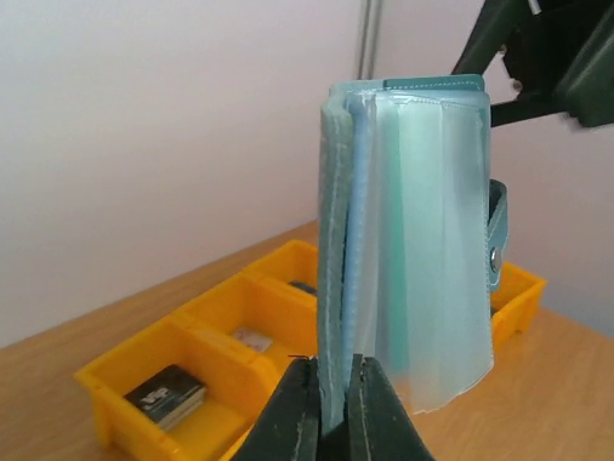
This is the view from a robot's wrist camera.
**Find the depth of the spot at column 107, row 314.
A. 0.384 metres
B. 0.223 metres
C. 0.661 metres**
C

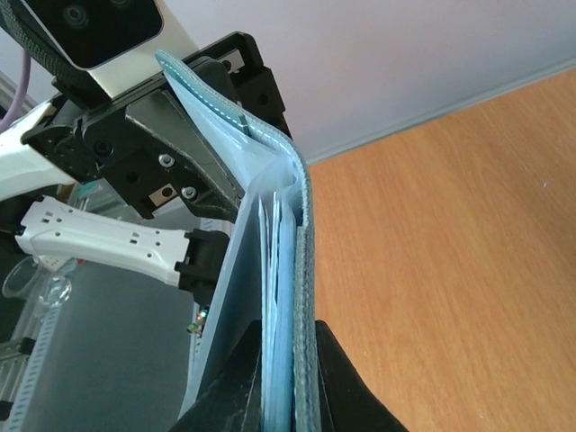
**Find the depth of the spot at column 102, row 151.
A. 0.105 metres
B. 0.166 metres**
B

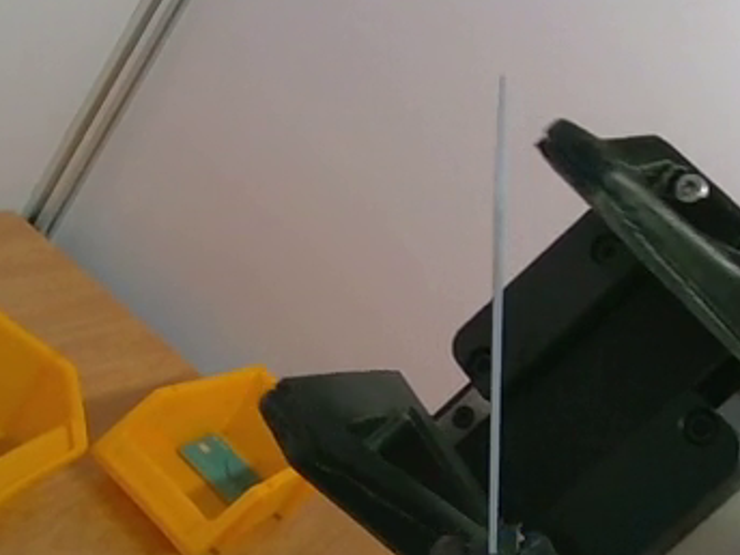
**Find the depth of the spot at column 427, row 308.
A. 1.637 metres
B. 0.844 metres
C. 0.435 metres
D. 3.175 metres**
B

